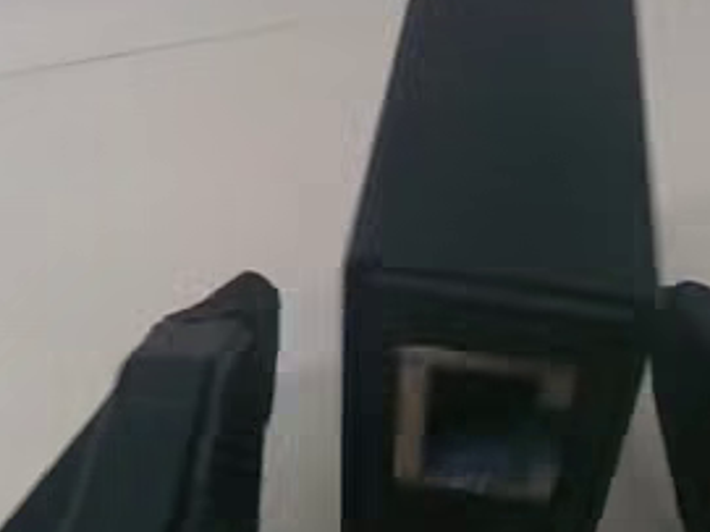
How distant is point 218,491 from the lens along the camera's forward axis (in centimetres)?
7.9

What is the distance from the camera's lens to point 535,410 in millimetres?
74

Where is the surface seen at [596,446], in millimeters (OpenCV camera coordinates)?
(17, 13, 75)

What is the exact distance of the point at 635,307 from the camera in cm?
7.2

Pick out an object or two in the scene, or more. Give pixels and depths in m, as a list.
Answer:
- small black box [504,203]: 0.080 m

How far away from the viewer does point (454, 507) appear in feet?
0.269

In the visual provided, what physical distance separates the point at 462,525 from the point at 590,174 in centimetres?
3.0

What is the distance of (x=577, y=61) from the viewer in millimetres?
96

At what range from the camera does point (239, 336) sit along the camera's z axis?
0.300 feet

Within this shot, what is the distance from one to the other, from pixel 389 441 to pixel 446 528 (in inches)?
0.41

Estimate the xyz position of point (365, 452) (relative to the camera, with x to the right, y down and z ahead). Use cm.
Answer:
(0.1, 1.4, 8.0)

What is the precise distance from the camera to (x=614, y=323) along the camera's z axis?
0.071 metres

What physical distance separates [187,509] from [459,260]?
0.99 inches

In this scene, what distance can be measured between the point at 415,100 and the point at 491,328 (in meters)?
0.028

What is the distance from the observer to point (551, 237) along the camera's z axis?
76 mm
